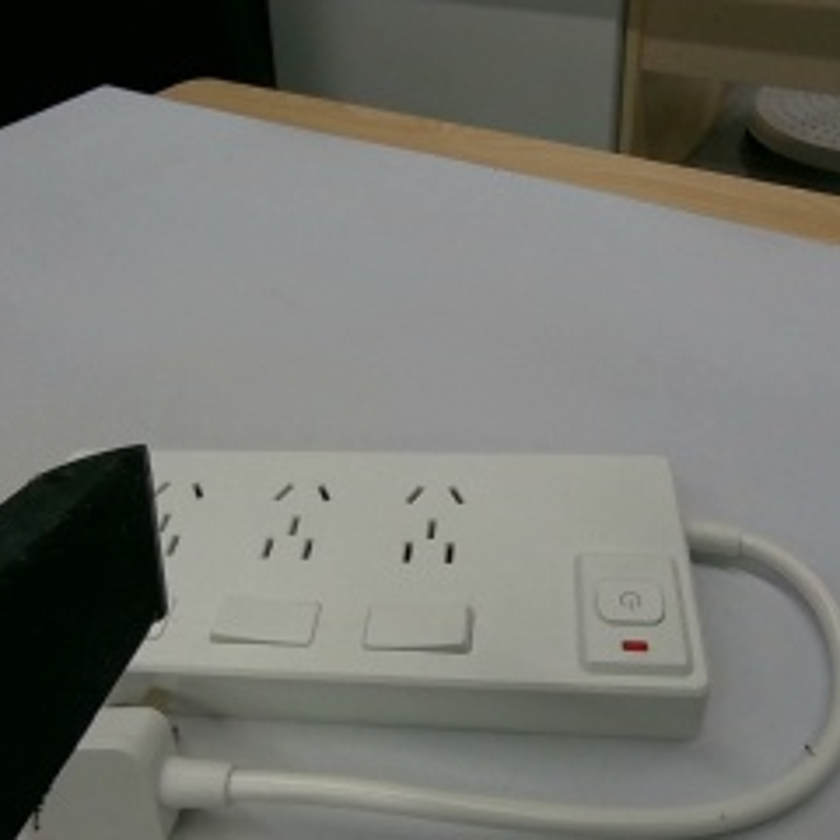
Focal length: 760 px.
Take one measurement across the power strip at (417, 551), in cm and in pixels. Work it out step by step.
Actual size ~ 8.5 cm
Endpoints: (410, 722), (421, 456)
Size in pixels = sqrt((421 - 410)**2 + (722 - 456)**2) = 266 px
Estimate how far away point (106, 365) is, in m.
0.353
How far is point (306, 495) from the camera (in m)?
0.250
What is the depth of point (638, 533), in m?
0.228
